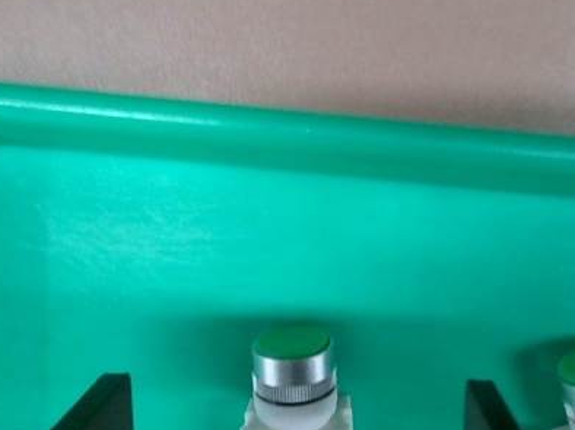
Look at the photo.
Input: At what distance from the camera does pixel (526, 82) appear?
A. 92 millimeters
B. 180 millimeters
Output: B
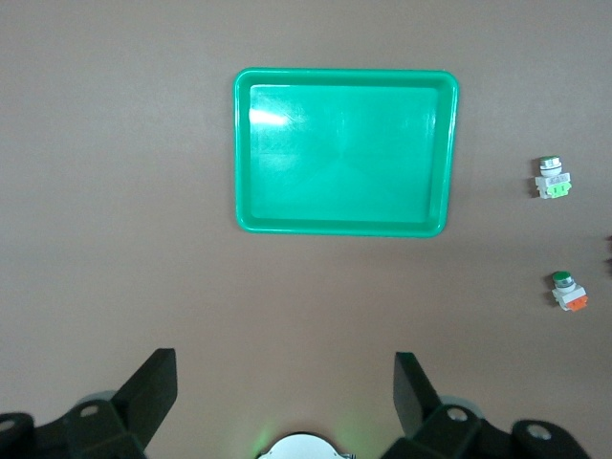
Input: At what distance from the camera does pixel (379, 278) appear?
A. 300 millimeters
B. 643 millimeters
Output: B
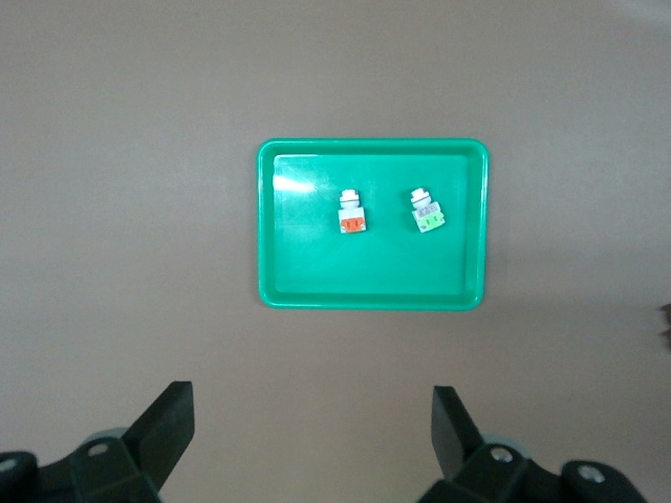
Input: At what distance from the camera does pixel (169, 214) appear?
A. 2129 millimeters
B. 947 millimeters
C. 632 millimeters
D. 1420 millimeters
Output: C
